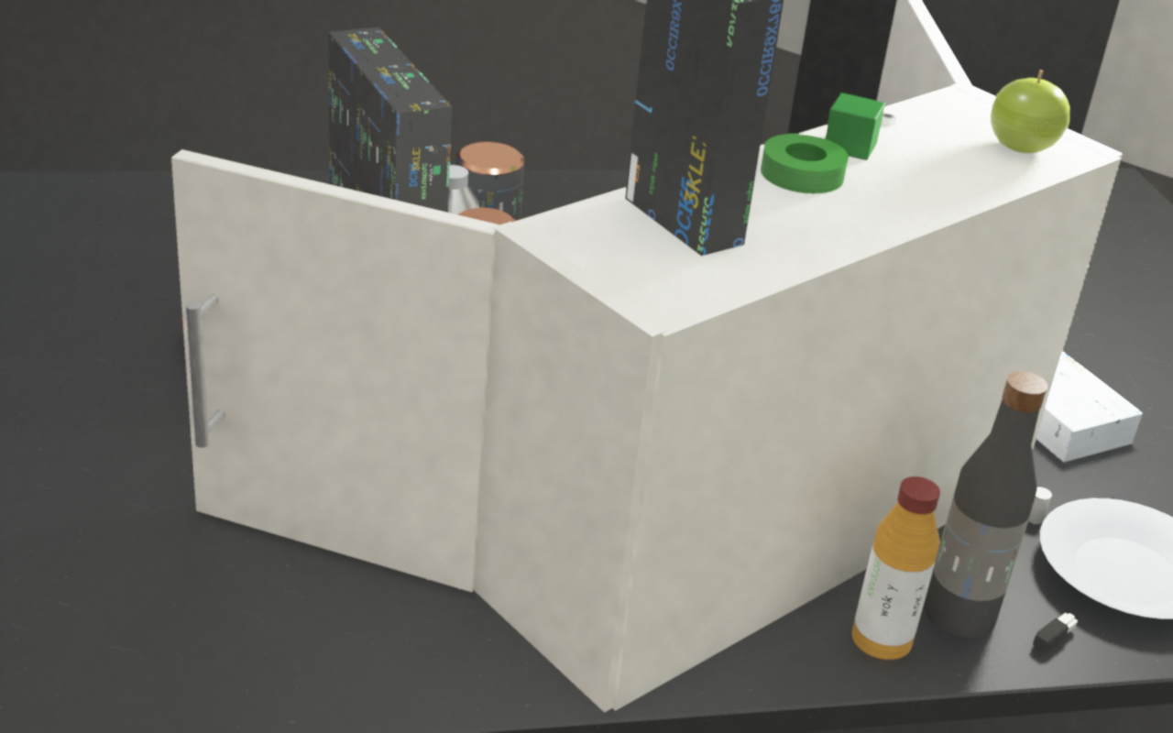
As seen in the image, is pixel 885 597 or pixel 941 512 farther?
pixel 941 512

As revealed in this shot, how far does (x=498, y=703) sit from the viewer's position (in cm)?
114.8

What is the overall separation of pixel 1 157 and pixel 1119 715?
238.3cm

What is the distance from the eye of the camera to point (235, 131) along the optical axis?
335.5cm

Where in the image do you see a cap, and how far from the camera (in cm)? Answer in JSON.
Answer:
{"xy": [1040, 506], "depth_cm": 137.5}

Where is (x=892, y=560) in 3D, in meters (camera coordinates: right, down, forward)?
(0.233, 0.148, 1.172)

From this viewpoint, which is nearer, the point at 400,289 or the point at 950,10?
the point at 400,289

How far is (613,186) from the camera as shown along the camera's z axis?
73.95 inches

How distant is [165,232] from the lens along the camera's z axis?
1.69 meters

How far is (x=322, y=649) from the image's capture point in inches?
46.45

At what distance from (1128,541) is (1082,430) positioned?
5.05 inches

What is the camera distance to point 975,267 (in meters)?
1.19

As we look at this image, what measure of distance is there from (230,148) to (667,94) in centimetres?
239.7

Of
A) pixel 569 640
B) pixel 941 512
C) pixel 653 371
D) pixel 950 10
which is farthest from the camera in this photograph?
pixel 950 10

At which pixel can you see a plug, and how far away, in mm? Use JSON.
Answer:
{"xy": [1054, 632], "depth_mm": 1244}

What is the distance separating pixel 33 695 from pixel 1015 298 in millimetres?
819

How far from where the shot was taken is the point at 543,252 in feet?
3.43

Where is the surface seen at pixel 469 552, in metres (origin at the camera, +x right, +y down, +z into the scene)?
(-0.093, 0.147, 1.222)

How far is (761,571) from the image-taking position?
1197 mm
